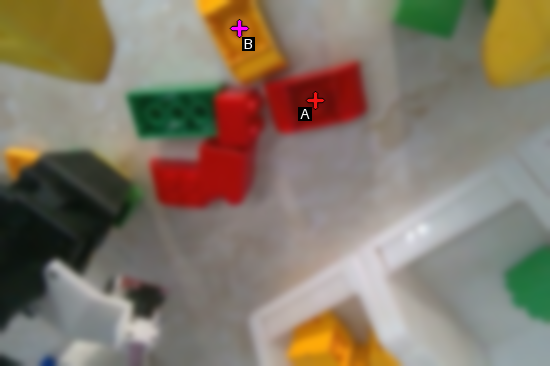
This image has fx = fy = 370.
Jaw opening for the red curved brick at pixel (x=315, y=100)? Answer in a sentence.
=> It measures about 0.034 metres.
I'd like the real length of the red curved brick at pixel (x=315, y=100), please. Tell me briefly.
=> Estimated 0.060 metres.
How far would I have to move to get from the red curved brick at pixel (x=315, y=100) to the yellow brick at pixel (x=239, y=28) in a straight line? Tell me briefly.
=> Straight line: 0.061 metres.
